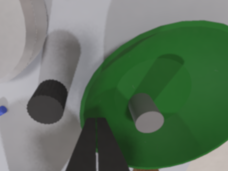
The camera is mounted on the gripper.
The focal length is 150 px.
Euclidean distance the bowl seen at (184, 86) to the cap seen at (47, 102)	12 centimetres
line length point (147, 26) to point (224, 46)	5 centimetres
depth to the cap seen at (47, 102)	11 centimetres
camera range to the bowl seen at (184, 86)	15 centimetres
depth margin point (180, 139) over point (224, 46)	5 centimetres
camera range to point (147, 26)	12 centimetres
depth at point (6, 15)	7 centimetres
